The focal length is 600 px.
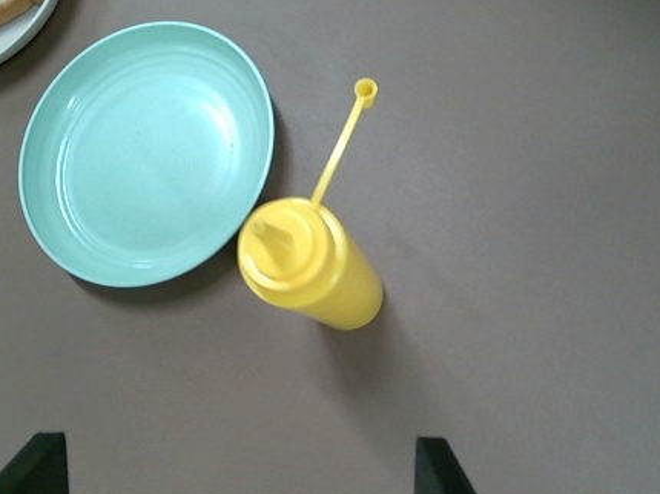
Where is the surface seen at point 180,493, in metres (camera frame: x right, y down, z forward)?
(-0.096, 0.157, 0.375)

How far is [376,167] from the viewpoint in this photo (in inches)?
15.66

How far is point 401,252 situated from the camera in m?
0.381

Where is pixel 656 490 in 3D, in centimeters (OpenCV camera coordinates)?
(17.1, 12.8, 32.7)

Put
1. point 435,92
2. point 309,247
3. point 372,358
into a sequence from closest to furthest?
point 309,247, point 372,358, point 435,92

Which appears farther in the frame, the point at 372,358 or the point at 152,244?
the point at 152,244

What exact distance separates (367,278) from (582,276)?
13.3cm

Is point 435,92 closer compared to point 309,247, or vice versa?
point 309,247

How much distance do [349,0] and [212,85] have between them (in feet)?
0.384

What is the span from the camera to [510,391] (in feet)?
1.148

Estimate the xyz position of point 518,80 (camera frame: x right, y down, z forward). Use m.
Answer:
(0.122, -0.108, 0.393)

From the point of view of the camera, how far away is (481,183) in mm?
382

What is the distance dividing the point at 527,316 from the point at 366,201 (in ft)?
0.398

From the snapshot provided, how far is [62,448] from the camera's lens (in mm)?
144

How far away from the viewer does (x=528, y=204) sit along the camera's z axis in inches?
14.69

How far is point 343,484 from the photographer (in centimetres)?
35.7

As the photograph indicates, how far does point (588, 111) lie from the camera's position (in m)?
0.379

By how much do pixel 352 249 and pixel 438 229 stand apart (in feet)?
0.415

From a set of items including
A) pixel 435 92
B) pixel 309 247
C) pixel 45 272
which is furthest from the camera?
pixel 45 272

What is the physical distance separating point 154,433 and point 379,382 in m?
0.153

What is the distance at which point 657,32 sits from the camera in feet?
1.255

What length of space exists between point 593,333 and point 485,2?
229 mm
